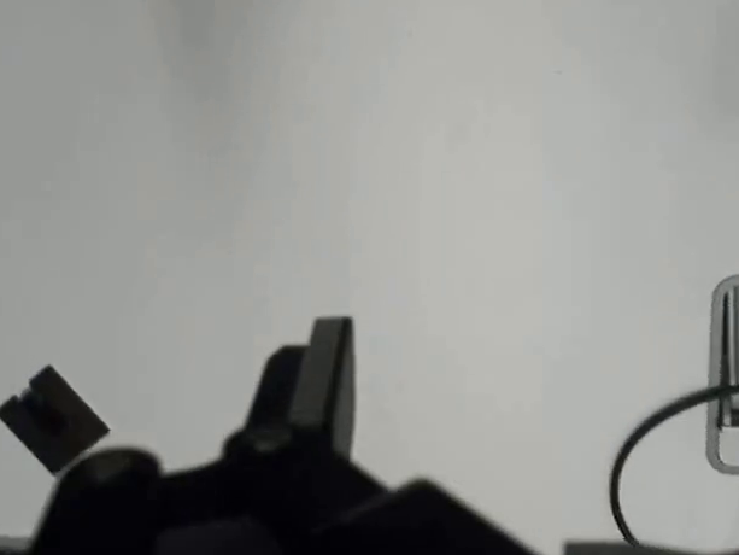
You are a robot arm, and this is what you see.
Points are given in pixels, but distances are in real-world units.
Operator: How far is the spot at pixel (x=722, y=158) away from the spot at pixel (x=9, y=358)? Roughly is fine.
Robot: Roughly 61 centimetres
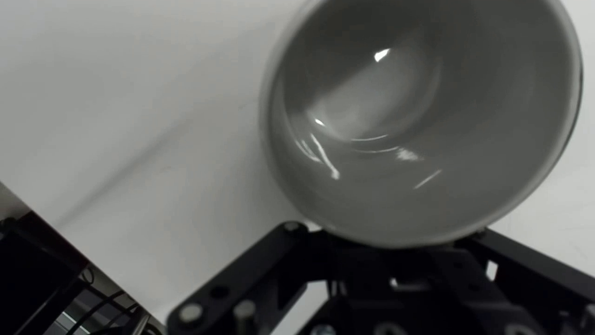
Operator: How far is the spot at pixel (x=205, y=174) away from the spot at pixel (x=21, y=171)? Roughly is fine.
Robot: Roughly 12 centimetres
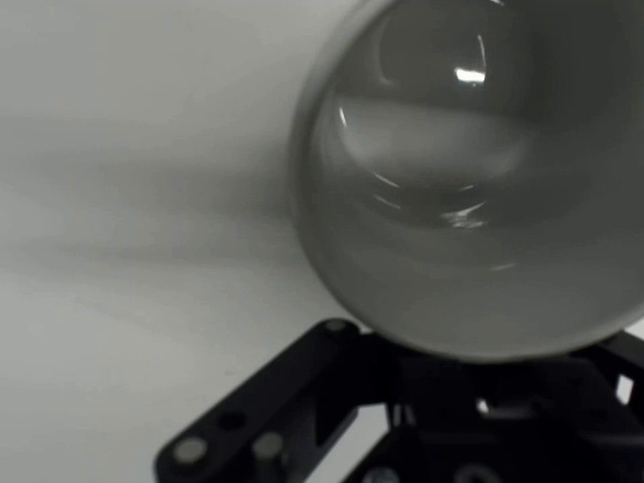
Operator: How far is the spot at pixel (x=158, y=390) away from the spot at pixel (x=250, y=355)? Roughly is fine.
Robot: Roughly 5 centimetres
